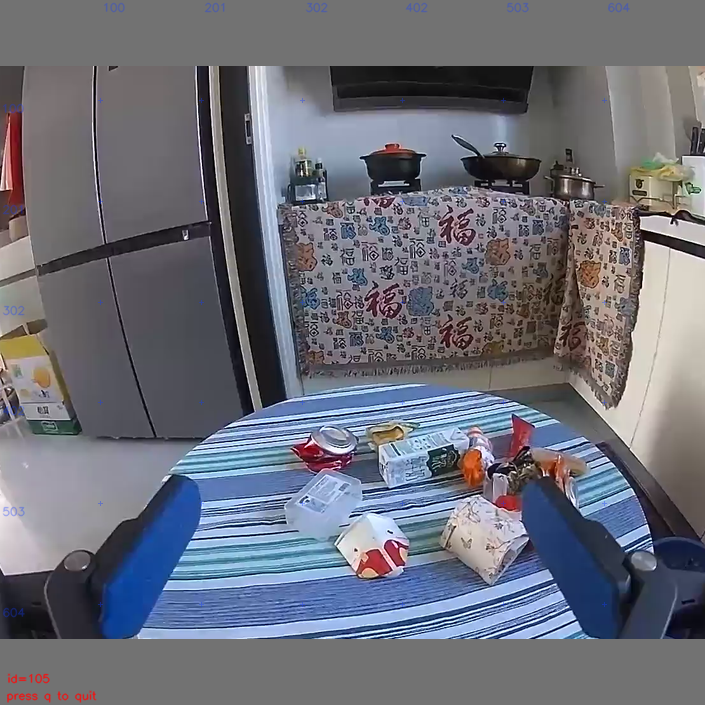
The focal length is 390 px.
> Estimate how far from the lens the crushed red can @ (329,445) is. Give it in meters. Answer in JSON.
{"result_m": 0.510}
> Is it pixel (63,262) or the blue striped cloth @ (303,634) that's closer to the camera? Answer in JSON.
{"result": "blue striped cloth @ (303,634)"}
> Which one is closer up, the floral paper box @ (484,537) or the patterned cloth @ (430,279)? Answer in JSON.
{"result": "floral paper box"}
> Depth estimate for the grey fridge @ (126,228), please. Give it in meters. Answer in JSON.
{"result_m": 1.102}
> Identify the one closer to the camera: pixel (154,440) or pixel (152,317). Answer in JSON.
{"result": "pixel (152,317)"}
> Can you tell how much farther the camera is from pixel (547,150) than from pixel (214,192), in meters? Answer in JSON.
{"result_m": 0.445}
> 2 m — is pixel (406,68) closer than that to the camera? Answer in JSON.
{"result": true}
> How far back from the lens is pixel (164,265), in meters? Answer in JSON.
{"result_m": 1.148}
